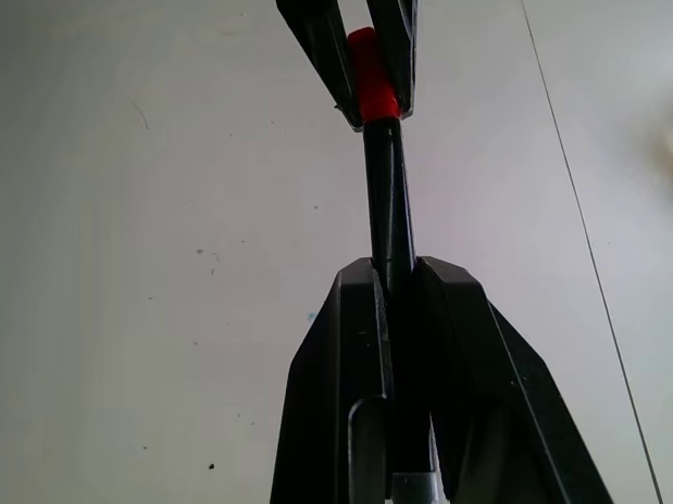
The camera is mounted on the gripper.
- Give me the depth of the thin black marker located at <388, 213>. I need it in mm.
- approx. 99 mm
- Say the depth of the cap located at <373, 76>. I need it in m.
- approx. 0.107 m
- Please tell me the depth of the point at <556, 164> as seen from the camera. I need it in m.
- approx. 0.312 m
